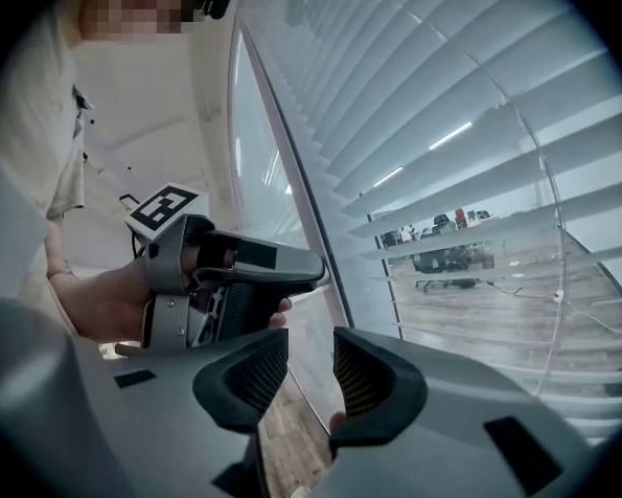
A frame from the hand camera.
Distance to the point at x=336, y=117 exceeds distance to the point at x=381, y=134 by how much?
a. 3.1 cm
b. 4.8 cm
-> a
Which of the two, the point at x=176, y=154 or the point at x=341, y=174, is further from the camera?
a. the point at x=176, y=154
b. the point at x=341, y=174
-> a
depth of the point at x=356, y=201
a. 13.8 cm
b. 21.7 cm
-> a
